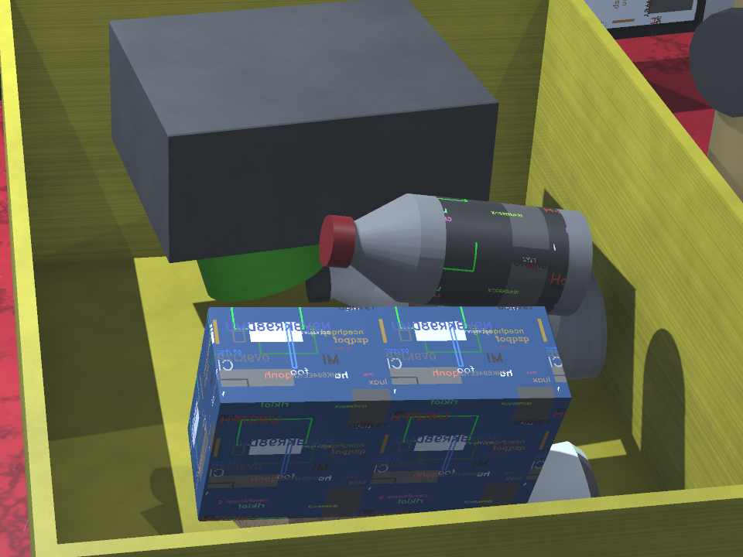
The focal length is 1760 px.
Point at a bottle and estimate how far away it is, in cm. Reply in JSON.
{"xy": [466, 252], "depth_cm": 101.0}
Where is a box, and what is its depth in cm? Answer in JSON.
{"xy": [291, 121], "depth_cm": 103.9}
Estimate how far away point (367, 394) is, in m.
0.848
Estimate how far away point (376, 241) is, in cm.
100.9
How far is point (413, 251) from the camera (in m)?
1.003
